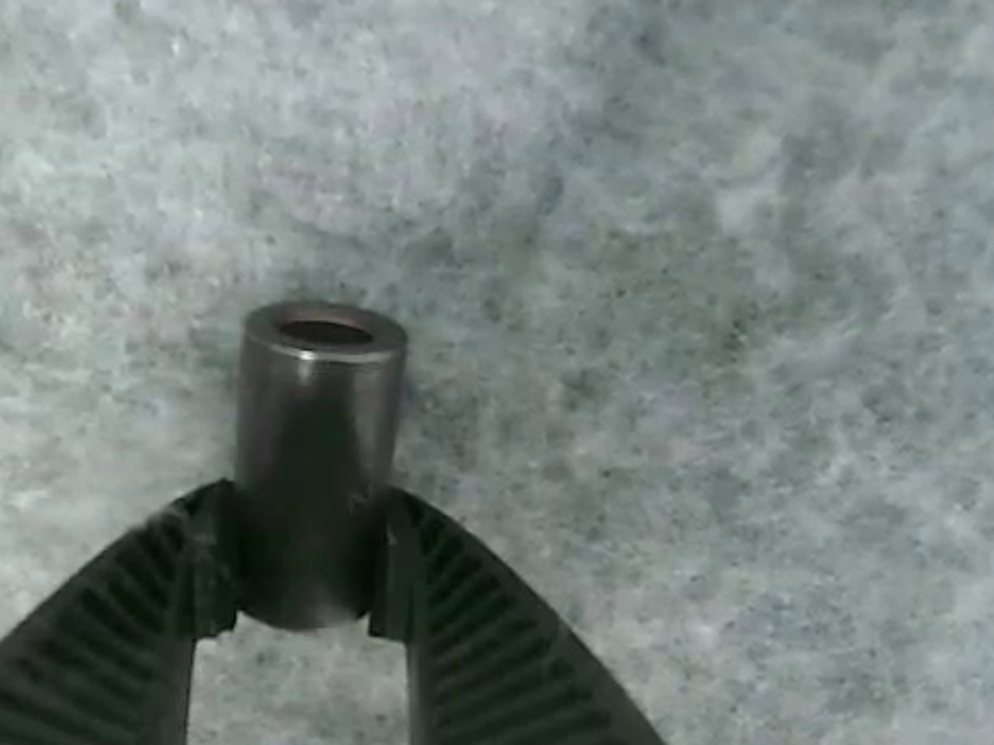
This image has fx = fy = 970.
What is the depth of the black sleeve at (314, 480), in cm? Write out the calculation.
True size ≈ 3.9 cm
Opposite edges: (305, 630), (326, 301)
Size in pixels = √((326 − 305)² + (630 − 301)²) = 330 px
Distance = focal length × true size / size in pixels = 970 × 3.9 / 330 = 11.5 cm
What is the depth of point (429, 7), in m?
0.115
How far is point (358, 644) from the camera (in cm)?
13.2
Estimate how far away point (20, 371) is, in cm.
12.3
